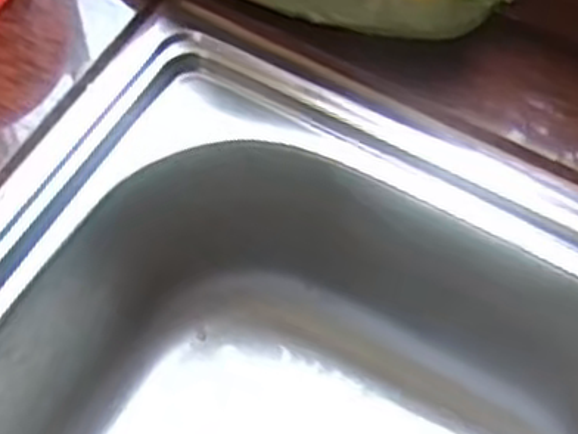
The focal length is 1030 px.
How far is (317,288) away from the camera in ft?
2.293

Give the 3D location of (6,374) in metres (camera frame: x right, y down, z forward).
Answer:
(-0.156, 0.087, 0.582)

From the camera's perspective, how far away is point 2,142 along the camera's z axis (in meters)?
0.578

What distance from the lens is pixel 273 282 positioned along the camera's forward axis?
701mm

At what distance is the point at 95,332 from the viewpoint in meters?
0.663

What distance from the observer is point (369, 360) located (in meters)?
0.720

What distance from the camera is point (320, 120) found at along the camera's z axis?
619mm

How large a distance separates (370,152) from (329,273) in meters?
0.108

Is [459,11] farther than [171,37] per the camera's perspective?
No

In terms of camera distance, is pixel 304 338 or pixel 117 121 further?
pixel 304 338

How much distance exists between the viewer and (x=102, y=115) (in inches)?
23.73

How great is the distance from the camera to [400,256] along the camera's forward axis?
0.644 metres

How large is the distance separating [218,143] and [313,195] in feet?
0.228

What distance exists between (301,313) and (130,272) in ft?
0.418

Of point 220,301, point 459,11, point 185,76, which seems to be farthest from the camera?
point 220,301

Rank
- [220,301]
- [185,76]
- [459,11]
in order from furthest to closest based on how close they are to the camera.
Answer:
1. [220,301]
2. [185,76]
3. [459,11]

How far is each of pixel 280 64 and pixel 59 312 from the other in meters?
0.197

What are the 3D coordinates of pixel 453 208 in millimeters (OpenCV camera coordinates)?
(97, -5, 601)

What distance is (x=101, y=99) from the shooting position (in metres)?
0.605

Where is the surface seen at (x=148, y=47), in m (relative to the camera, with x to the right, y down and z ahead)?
(-0.086, -0.103, 0.628)

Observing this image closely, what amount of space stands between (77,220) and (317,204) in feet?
0.485

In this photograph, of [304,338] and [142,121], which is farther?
[304,338]

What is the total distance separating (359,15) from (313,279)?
197 mm
